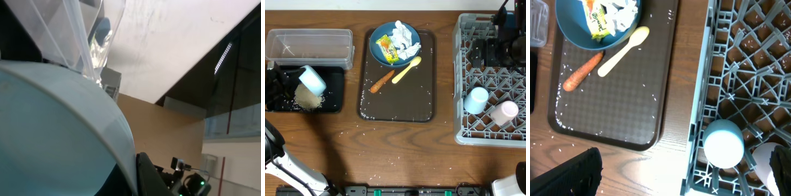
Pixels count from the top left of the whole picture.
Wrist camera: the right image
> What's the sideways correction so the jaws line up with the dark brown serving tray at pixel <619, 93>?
Left 15 cm
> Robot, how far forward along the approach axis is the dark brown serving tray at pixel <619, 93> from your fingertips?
31 cm
